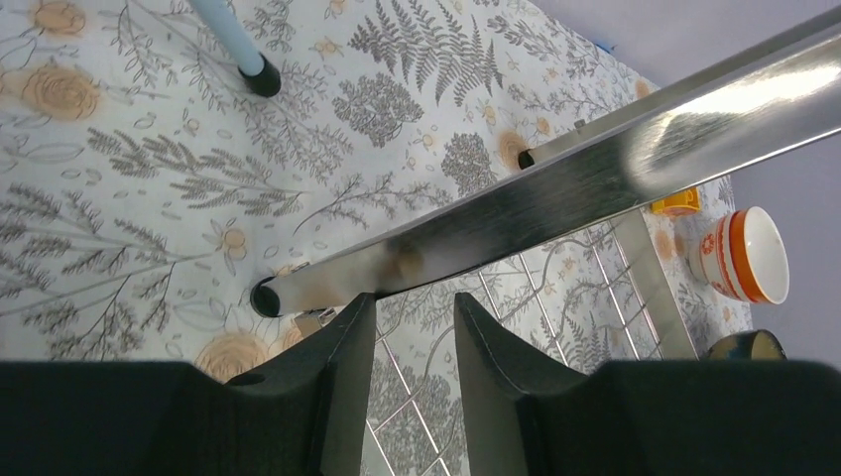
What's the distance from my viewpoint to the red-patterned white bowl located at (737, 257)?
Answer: Roughly 48.0 cm from the viewpoint.
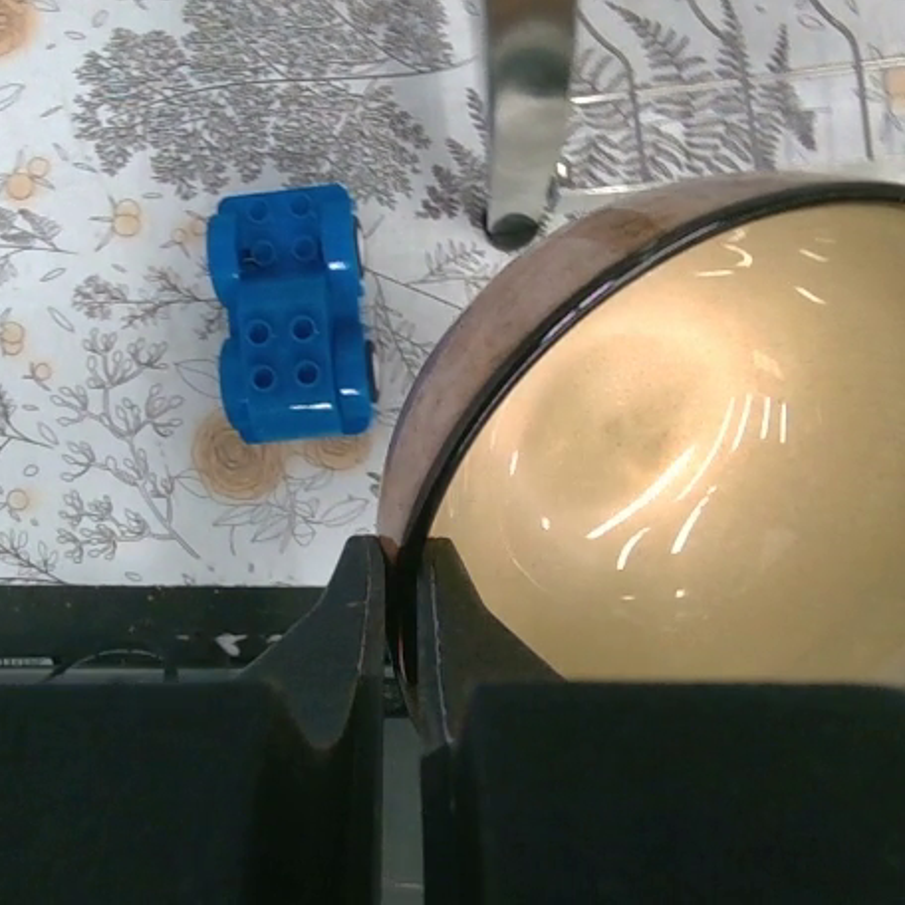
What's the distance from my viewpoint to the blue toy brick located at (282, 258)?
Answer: Roughly 32.2 cm from the viewpoint.
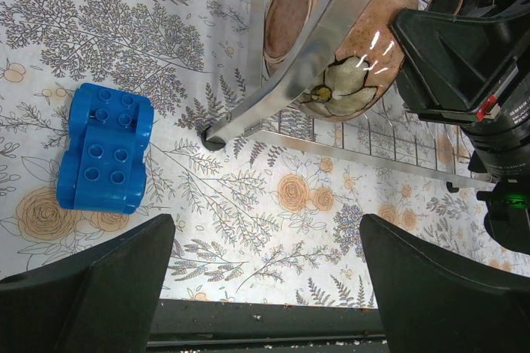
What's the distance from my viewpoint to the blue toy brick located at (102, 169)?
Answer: Roughly 22.0 cm from the viewpoint.
